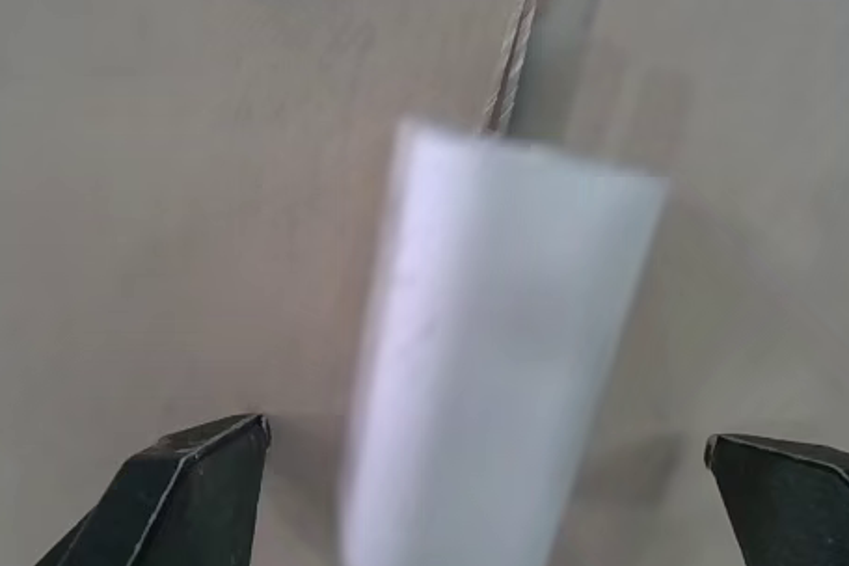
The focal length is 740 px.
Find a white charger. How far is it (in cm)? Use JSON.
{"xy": [498, 367], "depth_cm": 8.7}
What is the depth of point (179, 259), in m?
0.096
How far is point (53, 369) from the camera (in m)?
0.099
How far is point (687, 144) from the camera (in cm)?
9.7
